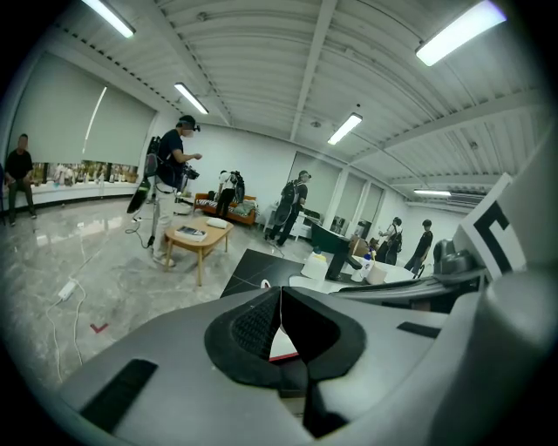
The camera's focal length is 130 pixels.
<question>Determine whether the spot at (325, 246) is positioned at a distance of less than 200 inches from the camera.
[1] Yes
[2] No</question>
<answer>[1]</answer>
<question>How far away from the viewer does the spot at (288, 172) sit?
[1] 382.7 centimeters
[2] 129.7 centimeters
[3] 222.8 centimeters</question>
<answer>[1]</answer>
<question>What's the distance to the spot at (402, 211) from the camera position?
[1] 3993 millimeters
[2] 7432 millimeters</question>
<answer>[1]</answer>
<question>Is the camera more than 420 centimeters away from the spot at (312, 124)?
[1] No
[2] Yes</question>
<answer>[1]</answer>
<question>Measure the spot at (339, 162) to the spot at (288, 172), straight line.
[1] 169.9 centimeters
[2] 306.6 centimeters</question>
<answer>[1]</answer>
